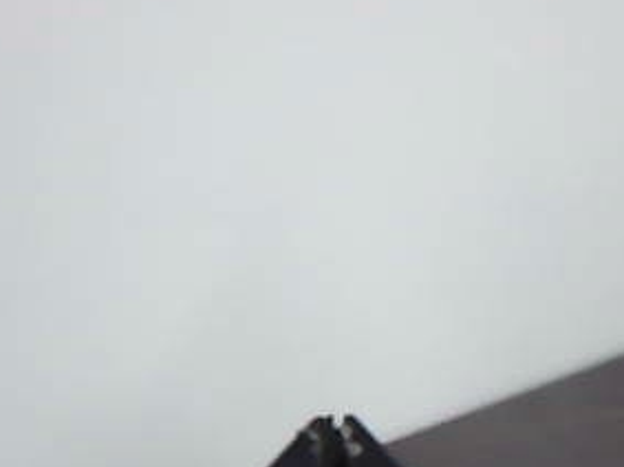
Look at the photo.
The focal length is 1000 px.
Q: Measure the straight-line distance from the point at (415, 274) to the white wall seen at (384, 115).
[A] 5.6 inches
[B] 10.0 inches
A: [A] 5.6 inches
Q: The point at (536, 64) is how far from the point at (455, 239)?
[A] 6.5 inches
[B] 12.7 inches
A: [A] 6.5 inches
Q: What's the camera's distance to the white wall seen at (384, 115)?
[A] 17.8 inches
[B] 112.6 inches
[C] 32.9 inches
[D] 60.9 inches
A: [C] 32.9 inches
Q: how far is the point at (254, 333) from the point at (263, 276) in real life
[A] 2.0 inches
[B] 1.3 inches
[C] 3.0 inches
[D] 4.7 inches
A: [A] 2.0 inches
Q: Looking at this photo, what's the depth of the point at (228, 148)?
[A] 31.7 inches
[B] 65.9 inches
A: [A] 31.7 inches
